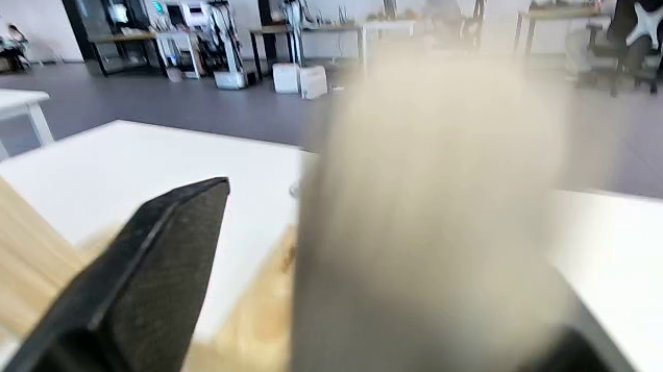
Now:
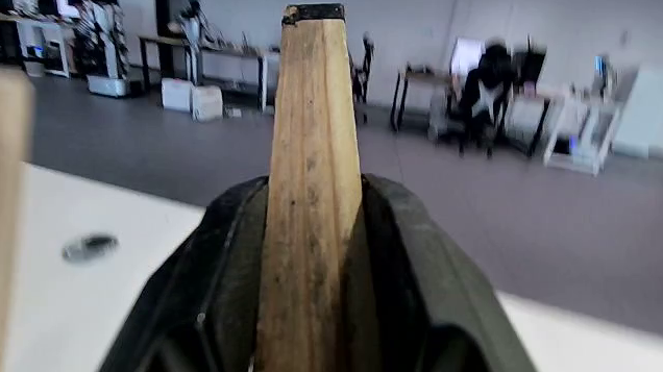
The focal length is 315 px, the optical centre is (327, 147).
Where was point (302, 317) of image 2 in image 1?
out of view
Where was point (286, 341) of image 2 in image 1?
out of view
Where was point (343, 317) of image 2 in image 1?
out of view
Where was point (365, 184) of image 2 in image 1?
on the gripper
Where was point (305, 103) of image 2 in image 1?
out of view
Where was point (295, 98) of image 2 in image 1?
moved
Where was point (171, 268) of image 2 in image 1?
on the gripper
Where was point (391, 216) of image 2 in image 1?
on the gripper
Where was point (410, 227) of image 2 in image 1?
on the gripper
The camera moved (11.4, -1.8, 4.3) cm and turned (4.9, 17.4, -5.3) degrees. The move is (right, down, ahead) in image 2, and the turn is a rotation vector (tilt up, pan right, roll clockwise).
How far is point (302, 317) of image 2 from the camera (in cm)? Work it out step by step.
In image 1: out of view, so can't triangulate
Depth by eye ≈ 6.8 cm
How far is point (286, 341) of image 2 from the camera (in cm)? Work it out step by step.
In image 1: out of view, so can't triangulate
Depth by eye ≈ 6.7 cm
